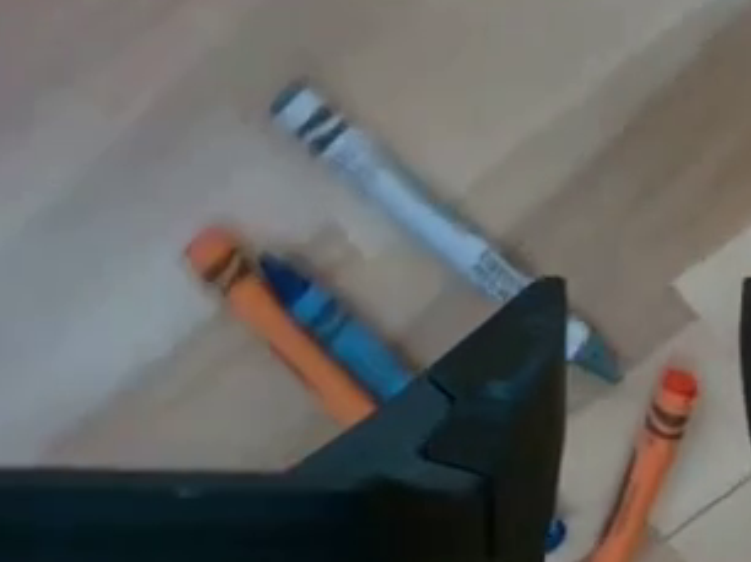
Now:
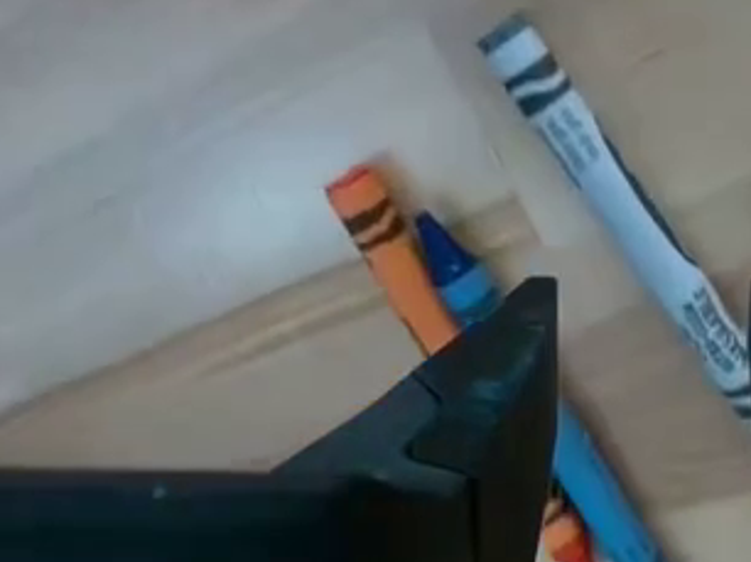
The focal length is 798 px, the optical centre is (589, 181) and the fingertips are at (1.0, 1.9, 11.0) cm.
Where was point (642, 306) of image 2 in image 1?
[448, 279]
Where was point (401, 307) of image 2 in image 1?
[263, 333]
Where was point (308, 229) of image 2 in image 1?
[175, 294]
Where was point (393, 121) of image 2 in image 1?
[223, 189]
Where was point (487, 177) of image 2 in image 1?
[306, 213]
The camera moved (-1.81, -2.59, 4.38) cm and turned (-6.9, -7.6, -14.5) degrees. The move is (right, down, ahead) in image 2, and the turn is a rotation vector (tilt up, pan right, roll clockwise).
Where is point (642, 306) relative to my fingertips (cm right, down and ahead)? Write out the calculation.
Match in image 1: (448, 279)
Lens distortion: small
Corrected for the turn = (448, 279) rotated by (6.9, 7.6, 14.5) degrees = (547, 158)
Parallax in y = 158 - 306 = -148 px
Pixels from centre = 158 - 181 = -23 px
Depth = (focal length * move down - pixels from centre * move ahead) / parallax = (798 * (-2.59) - (-23) * 4.38) / (-148) = (-2066.82 - (-100.74)) / (-148) = -1966.08 / (-148) = 13.3 cm
Right of the camera = (x - centre x) * depth / focal length = (642 - 589) * 13.3 / 798 = 0.9 cm
Down from the camera = (y - centre y) * depth / focal length = (306 - 181) * 13.3 / 798 = 2.1 cm
From the fingertips = (right, down, depth) - fingertips = (0.9, 2.1, 13.3) - (1.0, 1.9, 11.0) = (-0.1, 0.2, 2.3) cm
Between the fingers? no
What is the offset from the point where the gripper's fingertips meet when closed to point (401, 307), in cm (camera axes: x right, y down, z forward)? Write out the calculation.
Match in image 1: (263, 333)
Lens distortion: small
Corrected for the turn = (263, 333) rotated by (6.9, 7.6, 14.5) degrees = (368, 163)
Parallax in y = 163 - 307 = -144 px
Pixels from centre = 163 - 181 = -18 px
Depth = (focal length * move down - pixels from centre * move ahead) / parallax = (798 * (-2.59) - (-18) * 4.38) / (-144) = (-2066.82 - (-78.84)) / (-144) = -1987.98 / (-144) = 13.8 cm
Right of the camera = (x - centre x) * depth / focal length = (401 - 589) * 13.8 / 798 = -3.3 cm
Down from the camera = (y - centre y) * depth / focal length = (307 - 181) * 13.8 / 798 = 2.2 cm
From the fingertips = (right, down, depth) - fingertips = (-3.3, 2.2, 13.8) - (1.0, 1.9, 11.0) = (-4.3, 0.3, 2.8) cm
Between the fingers? no
